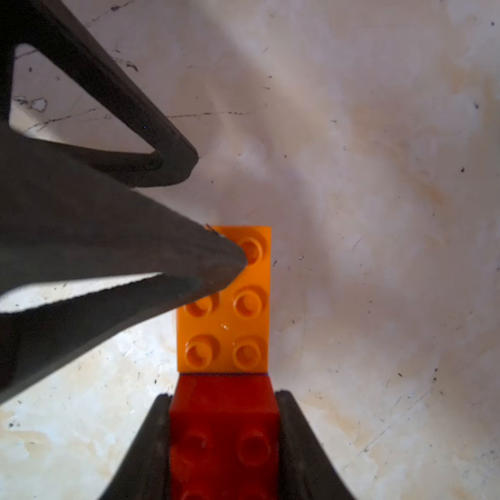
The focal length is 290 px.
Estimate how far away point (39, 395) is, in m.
0.15
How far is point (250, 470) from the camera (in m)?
0.08
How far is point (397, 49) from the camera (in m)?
0.15
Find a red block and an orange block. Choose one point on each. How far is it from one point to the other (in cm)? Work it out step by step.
Red block: pixel (225, 408), depth ≈ 8.3 cm
Orange block: pixel (222, 324), depth ≈ 9.8 cm
Gap in the image plane ≈ 1.9 cm
Depth gap = 9.8 − 8.3 = 1.5 cm
Distance = √(gap in the image plane² + depth gap²) = √(1.9² + 1.5²) = 2.4 cm
